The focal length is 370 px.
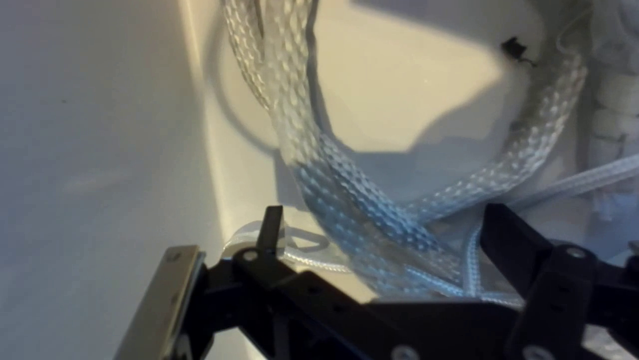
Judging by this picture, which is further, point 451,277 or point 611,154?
point 451,277

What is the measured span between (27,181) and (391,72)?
143 millimetres

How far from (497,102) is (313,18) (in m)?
0.080

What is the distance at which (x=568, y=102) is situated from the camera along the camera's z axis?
5.07 inches

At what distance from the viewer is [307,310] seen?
0.279 ft

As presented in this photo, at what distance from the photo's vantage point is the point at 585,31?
121 millimetres

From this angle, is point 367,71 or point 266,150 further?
point 266,150

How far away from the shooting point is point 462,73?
14.2 cm

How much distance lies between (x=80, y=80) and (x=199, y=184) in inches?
2.97

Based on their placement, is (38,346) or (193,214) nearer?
(38,346)

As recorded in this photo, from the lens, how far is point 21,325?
0.137 meters

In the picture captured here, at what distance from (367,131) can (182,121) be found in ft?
0.304

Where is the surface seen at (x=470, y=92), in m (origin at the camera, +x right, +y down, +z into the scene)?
(0.059, -0.034, 0.143)

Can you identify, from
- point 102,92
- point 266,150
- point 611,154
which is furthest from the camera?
point 266,150

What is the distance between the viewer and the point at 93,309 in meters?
0.162

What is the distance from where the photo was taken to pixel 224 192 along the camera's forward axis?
0.205m

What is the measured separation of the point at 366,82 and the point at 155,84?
0.097m

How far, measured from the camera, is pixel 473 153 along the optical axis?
15.1cm

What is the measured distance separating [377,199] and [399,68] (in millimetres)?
56

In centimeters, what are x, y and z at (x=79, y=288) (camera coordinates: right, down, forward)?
(-10.1, 4.6, 15.5)

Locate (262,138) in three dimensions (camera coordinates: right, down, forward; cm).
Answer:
(-2.8, -2.1, 18.2)

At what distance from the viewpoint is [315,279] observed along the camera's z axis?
0.096 meters

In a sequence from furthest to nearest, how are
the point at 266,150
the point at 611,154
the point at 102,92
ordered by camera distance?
the point at 266,150
the point at 102,92
the point at 611,154
